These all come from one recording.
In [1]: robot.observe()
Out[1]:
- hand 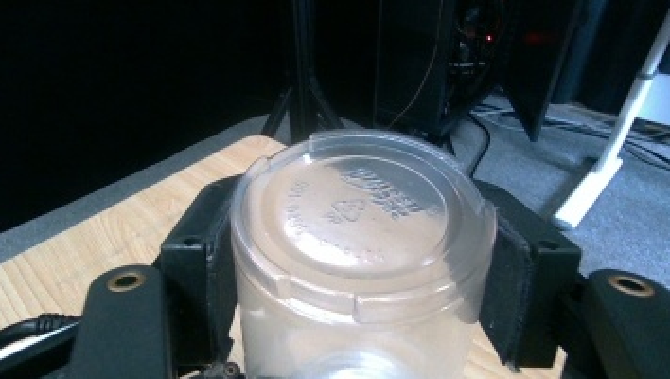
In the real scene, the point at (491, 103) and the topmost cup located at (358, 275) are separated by 2.138 meters, point to point.
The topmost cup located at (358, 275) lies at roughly 0.072 meters from the camera.
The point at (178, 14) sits 1.166 meters from the camera.
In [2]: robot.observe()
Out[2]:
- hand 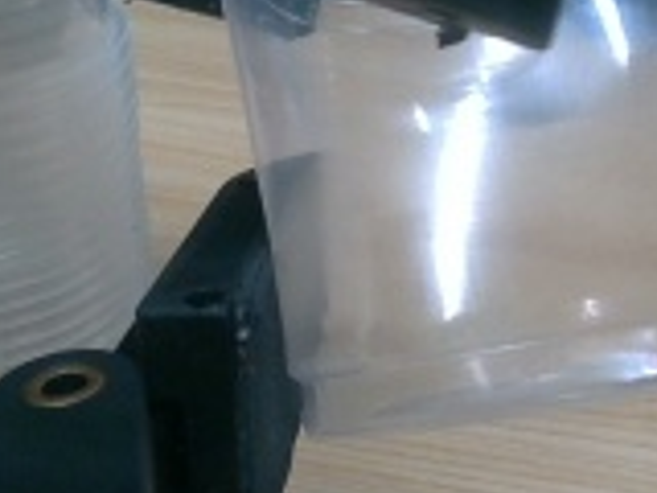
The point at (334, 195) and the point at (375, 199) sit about 0.004 meters from each other.
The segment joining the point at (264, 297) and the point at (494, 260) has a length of 0.020 meters.
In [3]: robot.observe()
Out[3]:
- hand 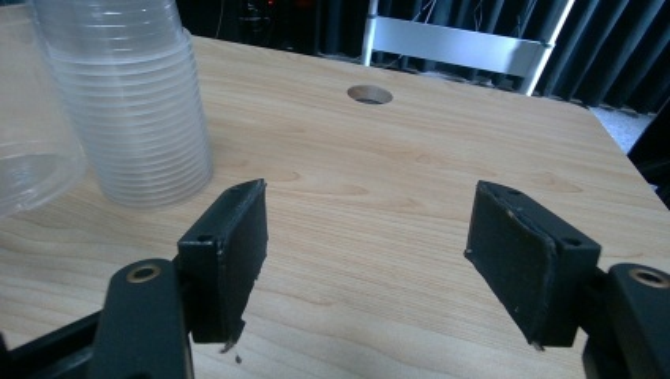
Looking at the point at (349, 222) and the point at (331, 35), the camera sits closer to the point at (349, 222).
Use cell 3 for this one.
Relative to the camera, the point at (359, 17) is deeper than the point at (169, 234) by 1.815 meters.
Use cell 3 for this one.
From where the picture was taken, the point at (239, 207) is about 0.083 meters away.
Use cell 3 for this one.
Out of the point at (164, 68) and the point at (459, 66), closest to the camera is the point at (164, 68).
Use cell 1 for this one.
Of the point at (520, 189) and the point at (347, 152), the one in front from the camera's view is the point at (347, 152).
